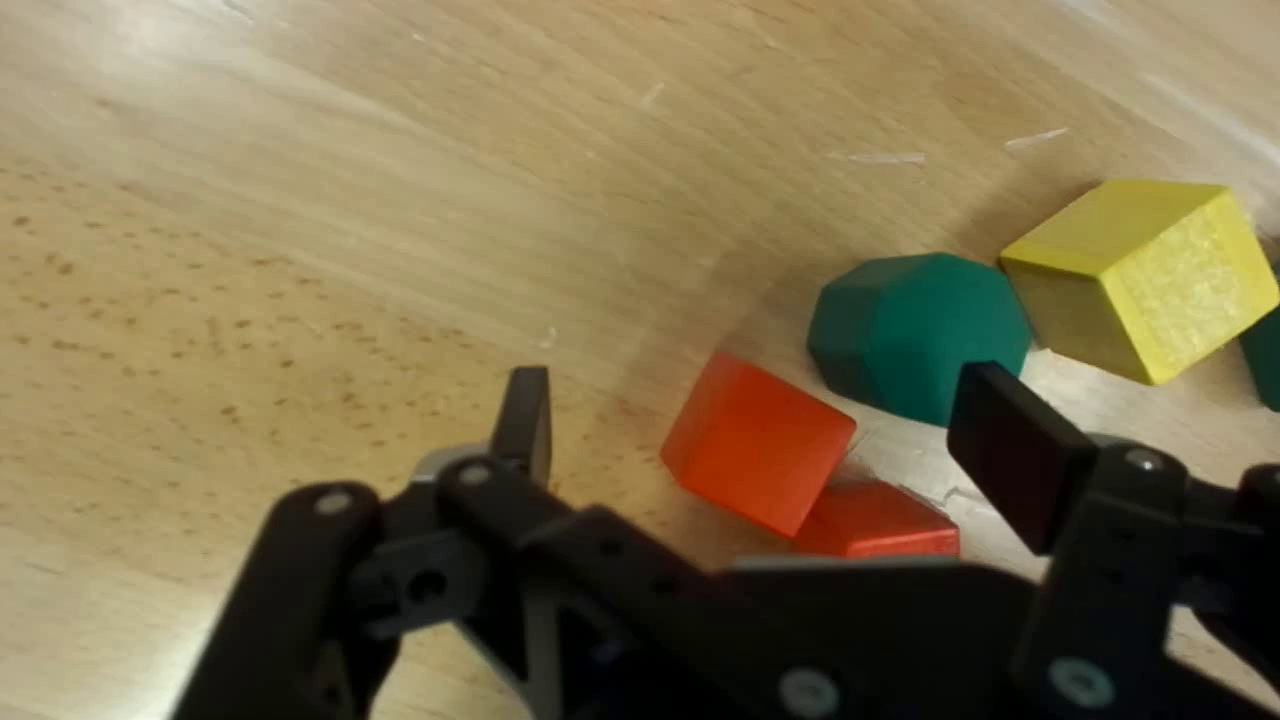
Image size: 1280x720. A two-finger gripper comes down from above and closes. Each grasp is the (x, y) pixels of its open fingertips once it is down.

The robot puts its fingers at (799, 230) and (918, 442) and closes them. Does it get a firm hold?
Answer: Yes

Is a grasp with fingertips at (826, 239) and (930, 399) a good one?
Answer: Yes

